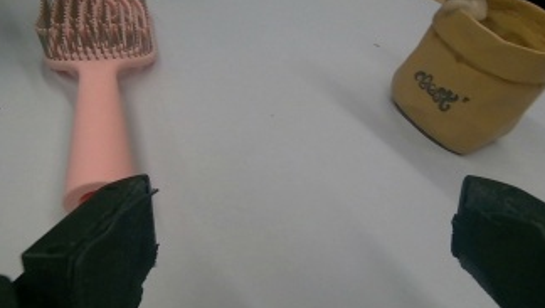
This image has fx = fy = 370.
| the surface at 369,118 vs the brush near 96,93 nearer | the brush near 96,93 |
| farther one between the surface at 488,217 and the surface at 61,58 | the surface at 61,58 |
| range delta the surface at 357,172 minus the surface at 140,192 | 130 mm |
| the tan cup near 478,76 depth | 205 mm |
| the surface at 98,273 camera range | 66 mm |
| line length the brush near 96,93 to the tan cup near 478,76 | 212 mm |
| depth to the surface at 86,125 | 182 mm |
